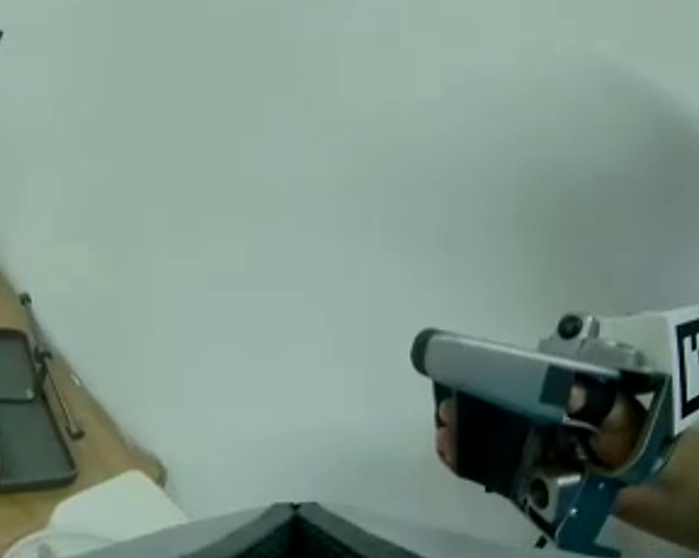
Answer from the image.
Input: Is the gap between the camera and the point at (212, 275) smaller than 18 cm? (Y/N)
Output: N.
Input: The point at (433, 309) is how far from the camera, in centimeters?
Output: 38.3
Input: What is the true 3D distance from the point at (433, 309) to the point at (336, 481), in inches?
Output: 8.6
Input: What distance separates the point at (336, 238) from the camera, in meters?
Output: 0.419
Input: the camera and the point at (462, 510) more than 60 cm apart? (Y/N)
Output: N.
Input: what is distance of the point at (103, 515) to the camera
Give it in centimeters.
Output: 23.5
